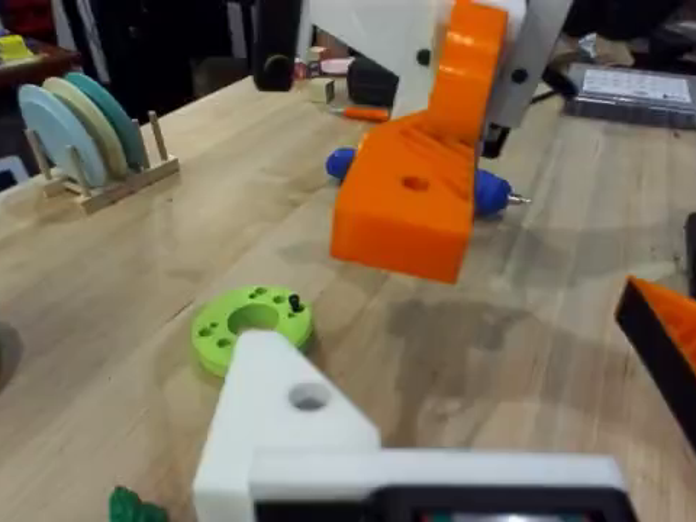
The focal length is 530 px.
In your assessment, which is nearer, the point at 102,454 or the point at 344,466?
the point at 344,466

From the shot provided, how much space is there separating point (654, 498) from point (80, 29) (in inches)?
112.20

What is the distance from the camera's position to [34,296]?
0.460 metres

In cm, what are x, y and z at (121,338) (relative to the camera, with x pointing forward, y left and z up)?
(41.4, 17.3, -6.0)

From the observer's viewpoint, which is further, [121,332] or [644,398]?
[121,332]

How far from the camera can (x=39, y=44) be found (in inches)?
63.98

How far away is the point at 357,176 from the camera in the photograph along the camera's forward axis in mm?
156

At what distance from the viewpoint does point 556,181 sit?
60.7 centimetres

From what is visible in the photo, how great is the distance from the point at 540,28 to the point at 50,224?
51.1 centimetres

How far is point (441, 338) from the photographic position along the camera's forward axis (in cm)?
40.2

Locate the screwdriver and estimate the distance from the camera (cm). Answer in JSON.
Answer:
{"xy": [493, 189], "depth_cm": 51.9}

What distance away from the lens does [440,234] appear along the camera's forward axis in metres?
0.142

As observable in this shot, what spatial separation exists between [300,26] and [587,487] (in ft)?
1.057

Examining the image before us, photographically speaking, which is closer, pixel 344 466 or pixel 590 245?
pixel 344 466

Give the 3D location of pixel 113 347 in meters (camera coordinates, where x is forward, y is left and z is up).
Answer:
(0.407, 0.176, -0.065)

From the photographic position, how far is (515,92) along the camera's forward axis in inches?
9.89

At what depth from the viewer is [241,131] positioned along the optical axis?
29.53 inches

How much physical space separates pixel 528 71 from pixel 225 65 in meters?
2.253
